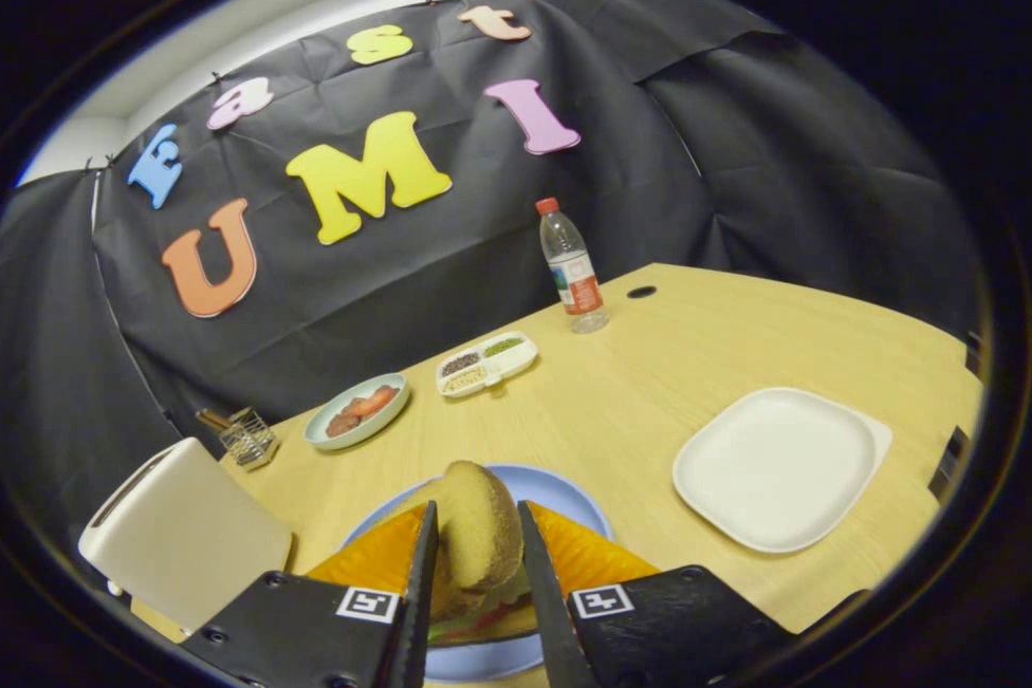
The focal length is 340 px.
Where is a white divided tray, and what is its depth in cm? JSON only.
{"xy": [486, 364], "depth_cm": 52.0}
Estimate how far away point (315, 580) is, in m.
0.063
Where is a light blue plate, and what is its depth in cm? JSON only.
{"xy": [553, 497], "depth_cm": 21.6}
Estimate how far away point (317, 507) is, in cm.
32.1
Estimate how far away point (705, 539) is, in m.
0.139
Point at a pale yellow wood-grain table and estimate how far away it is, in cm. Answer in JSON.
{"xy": [646, 390], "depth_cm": 31.4}
